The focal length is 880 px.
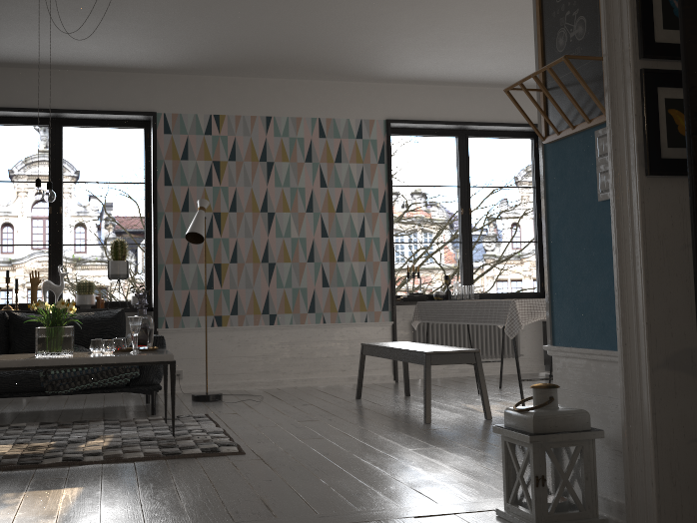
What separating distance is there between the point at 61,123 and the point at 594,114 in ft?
20.4

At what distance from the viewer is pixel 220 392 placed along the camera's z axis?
24.7 feet

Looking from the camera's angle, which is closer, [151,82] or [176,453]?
[176,453]

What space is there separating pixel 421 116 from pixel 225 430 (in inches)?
179

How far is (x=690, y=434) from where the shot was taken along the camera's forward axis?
2.91 metres

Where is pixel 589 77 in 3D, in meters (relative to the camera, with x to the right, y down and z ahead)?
(0.88, -0.68, 3.23)

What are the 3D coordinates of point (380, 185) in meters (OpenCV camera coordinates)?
(0.32, -0.77, 8.82)

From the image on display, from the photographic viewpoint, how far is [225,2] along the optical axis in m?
6.38

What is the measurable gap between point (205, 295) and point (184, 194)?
1262 millimetres

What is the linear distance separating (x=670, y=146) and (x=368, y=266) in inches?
232

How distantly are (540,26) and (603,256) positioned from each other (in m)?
1.02

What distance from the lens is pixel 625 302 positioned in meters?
2.98

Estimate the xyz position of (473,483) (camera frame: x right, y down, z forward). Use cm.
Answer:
(54, 95, 383)

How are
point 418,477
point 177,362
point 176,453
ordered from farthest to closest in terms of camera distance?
point 177,362 > point 176,453 > point 418,477

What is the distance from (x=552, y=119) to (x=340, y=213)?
5275 mm

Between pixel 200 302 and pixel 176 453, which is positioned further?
pixel 200 302

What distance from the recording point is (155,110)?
27.2 feet

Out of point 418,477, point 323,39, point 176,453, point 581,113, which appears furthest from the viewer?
point 323,39

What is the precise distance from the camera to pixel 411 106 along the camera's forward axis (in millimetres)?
8955

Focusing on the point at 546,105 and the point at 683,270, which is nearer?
the point at 683,270

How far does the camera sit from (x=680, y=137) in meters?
2.95

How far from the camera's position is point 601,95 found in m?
3.15

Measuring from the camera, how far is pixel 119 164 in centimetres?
3830
